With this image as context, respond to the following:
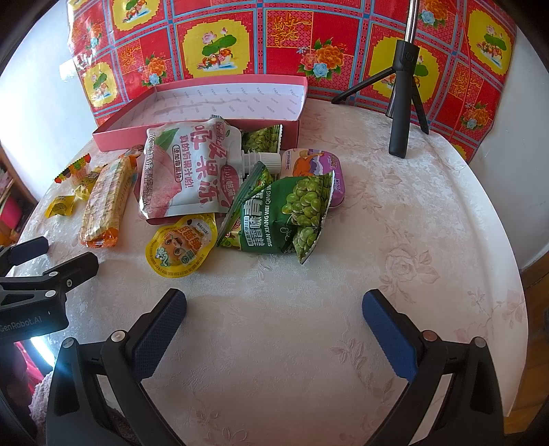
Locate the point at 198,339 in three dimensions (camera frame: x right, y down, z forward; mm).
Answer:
(-41, 60, 97)

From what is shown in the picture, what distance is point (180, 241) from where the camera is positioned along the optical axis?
111 millimetres

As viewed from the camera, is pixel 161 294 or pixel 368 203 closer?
pixel 161 294

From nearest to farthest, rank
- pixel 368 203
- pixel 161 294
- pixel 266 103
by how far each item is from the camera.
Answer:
pixel 161 294 → pixel 368 203 → pixel 266 103

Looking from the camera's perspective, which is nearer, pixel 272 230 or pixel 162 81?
pixel 272 230

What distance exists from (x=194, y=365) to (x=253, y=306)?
0.048 metres

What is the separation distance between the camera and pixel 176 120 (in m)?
0.234

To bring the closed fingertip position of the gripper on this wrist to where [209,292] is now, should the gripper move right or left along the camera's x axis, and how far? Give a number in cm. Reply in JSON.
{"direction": "left", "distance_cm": 3.9}

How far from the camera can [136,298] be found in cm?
10.7

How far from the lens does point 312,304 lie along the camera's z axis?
110mm

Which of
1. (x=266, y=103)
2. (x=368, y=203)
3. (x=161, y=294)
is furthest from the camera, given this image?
(x=266, y=103)

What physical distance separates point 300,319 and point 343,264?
44 millimetres

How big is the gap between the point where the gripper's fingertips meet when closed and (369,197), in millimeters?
102

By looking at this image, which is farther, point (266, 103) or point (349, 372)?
point (266, 103)

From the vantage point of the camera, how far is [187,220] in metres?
0.123

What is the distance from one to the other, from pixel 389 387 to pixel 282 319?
76 millimetres

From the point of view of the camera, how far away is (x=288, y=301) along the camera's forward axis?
0.365ft

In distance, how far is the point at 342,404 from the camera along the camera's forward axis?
0.252 feet

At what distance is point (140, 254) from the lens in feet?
0.409

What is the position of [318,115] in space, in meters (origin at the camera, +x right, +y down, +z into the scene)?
(0.056, -0.150, 0.244)

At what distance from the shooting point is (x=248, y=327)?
0.336 ft

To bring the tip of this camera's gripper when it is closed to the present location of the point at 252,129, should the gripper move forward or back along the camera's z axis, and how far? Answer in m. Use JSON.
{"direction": "forward", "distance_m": 0.041}

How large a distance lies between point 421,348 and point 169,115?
1.163 ft

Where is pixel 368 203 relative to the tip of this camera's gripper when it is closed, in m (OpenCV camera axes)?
(0.072, -0.057, 0.025)

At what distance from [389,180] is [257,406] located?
7.86 inches

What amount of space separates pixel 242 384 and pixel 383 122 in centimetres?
33.6

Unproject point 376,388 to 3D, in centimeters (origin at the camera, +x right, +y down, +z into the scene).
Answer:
(5.5, 8.6, 8.0)
